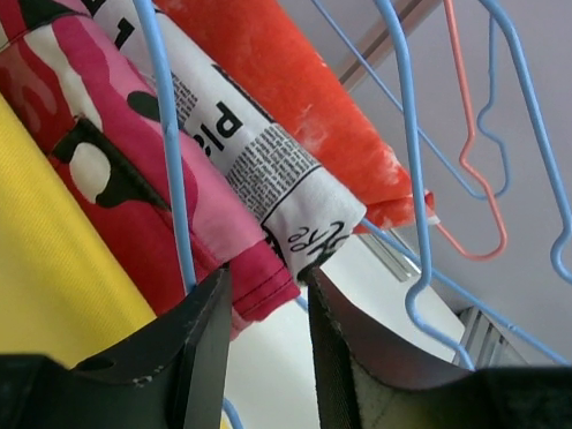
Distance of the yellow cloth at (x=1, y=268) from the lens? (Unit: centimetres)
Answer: About 18.1 centimetres
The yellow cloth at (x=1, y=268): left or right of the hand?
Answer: Left
